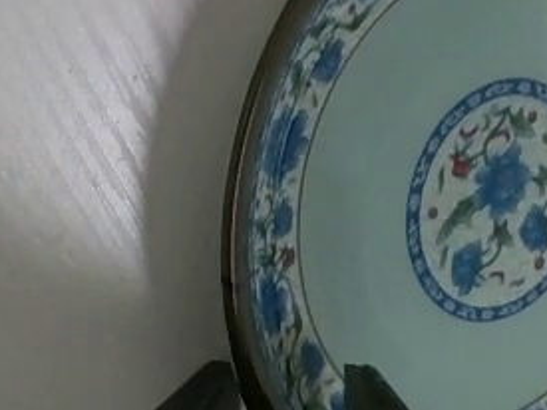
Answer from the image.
Operator: Is the spot at (500, 42) more remote from the camera than the spot at (319, 22)?
A: Yes
B: No
Robot: A
Operator: Which is nearer to us in this shot, the spot at (217, 36) or the spot at (355, 291)?
A: the spot at (355, 291)
B: the spot at (217, 36)
Robot: B
Operator: hey which is further back, the spot at (335, 285) or the spot at (277, 48)
A: the spot at (335, 285)
B: the spot at (277, 48)
Robot: A
Operator: Estimate how far from the lens the spot at (357, 54) is.
A: 146mm
B: 231mm
C: 368mm
D: 585mm
Robot: A
Operator: Estimate the real-world distance between the spot at (357, 54) and the spot at (217, 36).
A: 27mm
B: 14mm
Robot: A
Operator: how far between the spot at (319, 22) and the spot at (355, 291)
A: 33mm
B: 53mm
Robot: B
Operator: What is the distance between the spot at (500, 42) and the spot at (335, 285), measured point to point?
A: 99mm
B: 61mm
Robot: B
